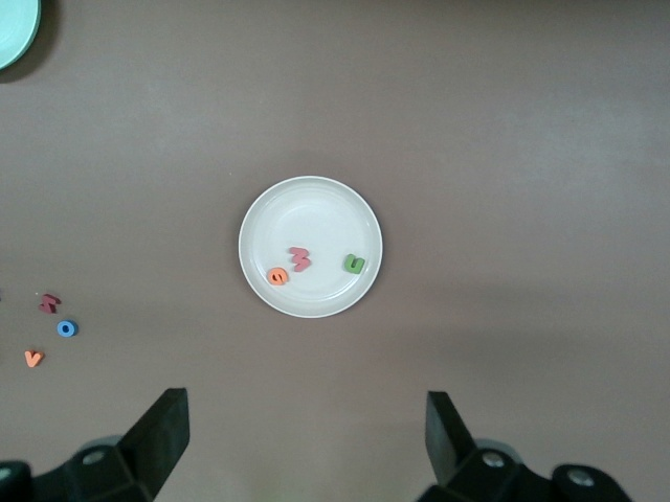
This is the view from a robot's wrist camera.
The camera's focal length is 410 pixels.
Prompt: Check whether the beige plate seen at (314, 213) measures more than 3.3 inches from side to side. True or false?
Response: True

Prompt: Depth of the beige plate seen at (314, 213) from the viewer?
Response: 0.571 metres

